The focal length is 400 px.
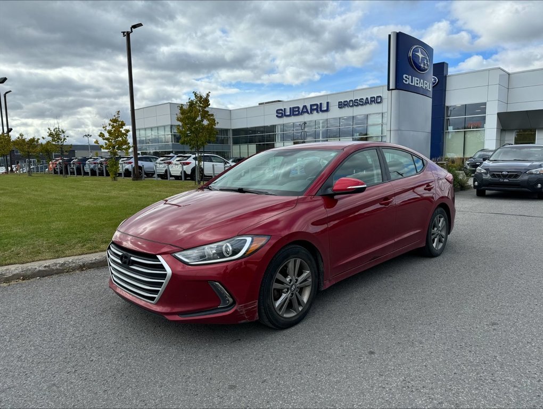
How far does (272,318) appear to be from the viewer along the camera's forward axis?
10.5ft

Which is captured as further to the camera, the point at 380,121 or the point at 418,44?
the point at 380,121

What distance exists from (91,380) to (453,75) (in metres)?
36.2

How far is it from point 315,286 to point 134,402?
5.70 ft

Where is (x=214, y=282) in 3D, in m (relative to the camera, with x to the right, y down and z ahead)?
(-0.41, 0.57, 2.91)

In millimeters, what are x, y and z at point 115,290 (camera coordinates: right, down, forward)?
(-1353, 745, 3459)

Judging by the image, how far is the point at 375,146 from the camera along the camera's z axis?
15.4ft

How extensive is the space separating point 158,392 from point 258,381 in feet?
2.08

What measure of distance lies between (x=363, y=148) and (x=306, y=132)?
1542 inches

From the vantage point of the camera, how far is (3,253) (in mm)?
5422

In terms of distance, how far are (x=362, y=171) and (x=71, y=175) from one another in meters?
29.4

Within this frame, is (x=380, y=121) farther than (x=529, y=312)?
Yes

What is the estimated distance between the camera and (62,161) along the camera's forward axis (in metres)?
27.2

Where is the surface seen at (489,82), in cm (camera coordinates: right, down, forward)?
(1682, -939, 3081)

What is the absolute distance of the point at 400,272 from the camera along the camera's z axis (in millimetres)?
4812

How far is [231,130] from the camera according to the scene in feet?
172

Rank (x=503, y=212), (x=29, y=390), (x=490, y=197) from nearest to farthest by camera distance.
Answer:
(x=29, y=390) → (x=503, y=212) → (x=490, y=197)

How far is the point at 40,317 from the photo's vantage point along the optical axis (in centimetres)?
368

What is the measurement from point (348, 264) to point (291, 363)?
4.44 ft

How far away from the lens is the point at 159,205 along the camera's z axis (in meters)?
4.00

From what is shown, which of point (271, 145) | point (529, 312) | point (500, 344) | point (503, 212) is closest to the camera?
point (500, 344)

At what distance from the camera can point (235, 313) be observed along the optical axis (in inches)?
118

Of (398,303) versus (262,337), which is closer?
(262,337)
